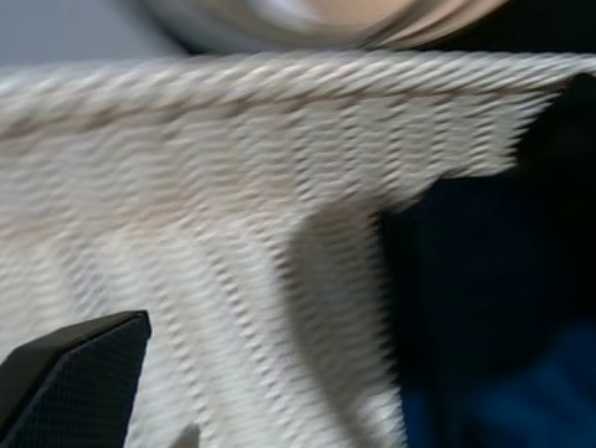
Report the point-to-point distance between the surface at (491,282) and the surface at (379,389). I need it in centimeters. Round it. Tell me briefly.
Somewhere around 6cm.
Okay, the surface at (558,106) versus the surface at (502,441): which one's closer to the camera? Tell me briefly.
The surface at (502,441) is closer to the camera.
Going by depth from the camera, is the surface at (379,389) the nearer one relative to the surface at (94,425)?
no
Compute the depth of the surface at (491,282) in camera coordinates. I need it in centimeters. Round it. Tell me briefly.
Maybe 23cm.
